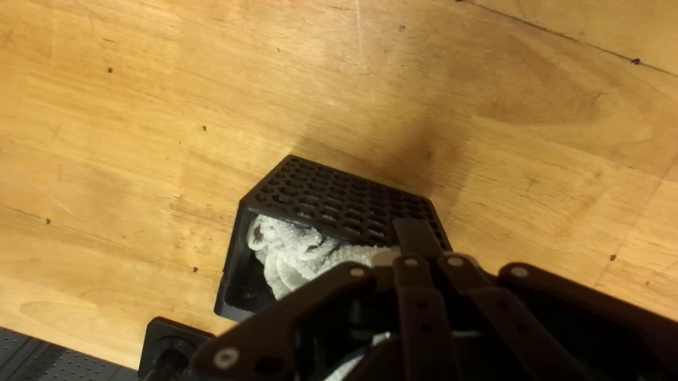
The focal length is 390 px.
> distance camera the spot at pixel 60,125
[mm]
357 millimeters
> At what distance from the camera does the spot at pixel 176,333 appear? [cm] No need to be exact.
41 centimeters
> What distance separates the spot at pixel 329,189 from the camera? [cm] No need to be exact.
29 centimeters
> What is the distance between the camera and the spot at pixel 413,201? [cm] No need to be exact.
33 centimeters
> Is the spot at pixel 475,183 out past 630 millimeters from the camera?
No
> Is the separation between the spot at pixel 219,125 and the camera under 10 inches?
No
